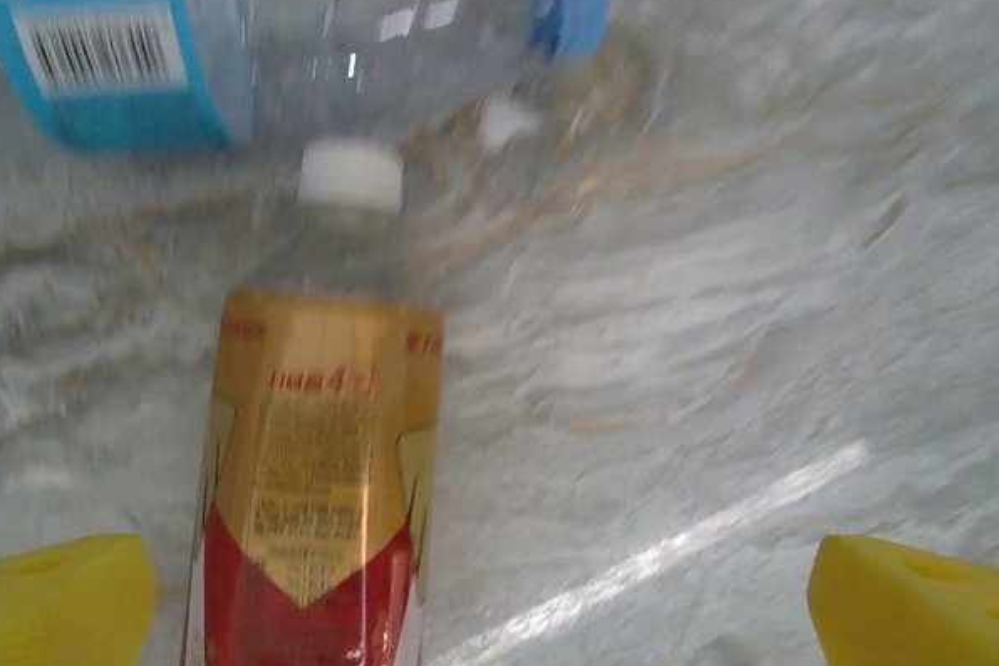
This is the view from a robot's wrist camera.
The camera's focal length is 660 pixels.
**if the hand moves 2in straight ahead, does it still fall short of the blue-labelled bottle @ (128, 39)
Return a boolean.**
true

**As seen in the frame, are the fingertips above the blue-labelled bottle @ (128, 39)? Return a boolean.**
False.

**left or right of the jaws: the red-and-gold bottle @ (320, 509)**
Easy: left.

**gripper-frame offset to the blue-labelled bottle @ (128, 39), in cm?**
It's 8.7cm left, 6.6cm up and 10.6cm forward in the gripper's frame.

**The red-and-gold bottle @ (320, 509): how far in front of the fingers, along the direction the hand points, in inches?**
Estimated 2.4in.

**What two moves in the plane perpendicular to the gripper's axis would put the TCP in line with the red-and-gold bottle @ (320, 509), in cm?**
To line the gripper up with the red-and-gold bottle @ (320, 509) in its own frame, it should move 4.0cm left and 4.2cm down.

